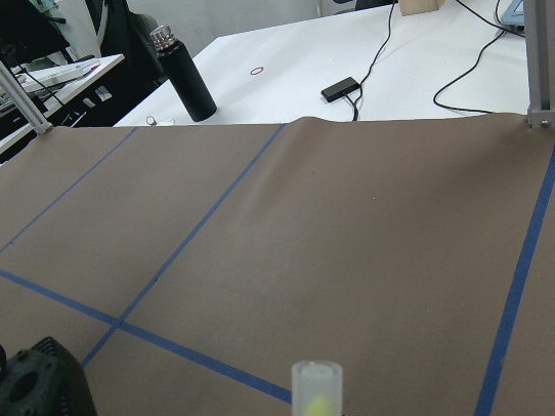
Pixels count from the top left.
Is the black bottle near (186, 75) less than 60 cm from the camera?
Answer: no
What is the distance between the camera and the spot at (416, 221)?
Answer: Approximately 49.4 cm.
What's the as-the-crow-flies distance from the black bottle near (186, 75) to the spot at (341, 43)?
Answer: It's about 40.4 cm.
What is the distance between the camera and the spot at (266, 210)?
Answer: The camera is 61.1 cm from the spot at (266, 210).
